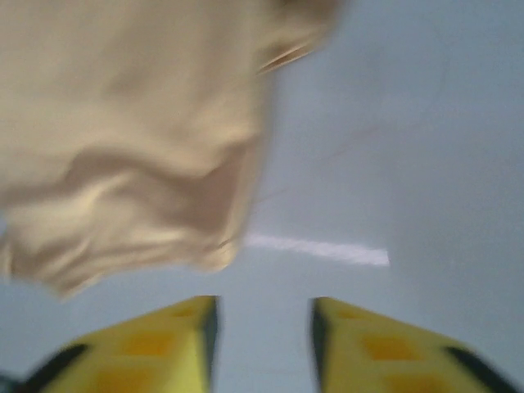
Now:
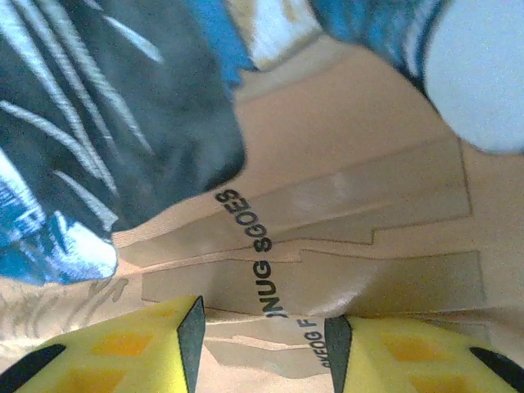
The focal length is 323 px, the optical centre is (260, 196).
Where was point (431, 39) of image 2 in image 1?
out of view
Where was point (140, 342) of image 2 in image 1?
on the gripper
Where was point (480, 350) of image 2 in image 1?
on the gripper
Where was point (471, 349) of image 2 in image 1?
on the gripper
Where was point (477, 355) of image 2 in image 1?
on the gripper
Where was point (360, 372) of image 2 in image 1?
on the gripper
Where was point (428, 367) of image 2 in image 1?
on the gripper
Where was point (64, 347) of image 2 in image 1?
on the gripper
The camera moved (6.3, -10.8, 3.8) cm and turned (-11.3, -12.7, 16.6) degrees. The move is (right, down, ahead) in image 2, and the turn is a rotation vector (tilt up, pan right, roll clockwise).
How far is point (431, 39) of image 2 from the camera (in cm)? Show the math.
Same point in image 1: out of view, so can't triangulate
Estimated depth ≈ 5.2 cm
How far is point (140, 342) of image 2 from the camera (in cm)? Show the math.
Same point in image 1: it moves with the camera, so can't triangulate
Estimated depth ≈ 6.5 cm
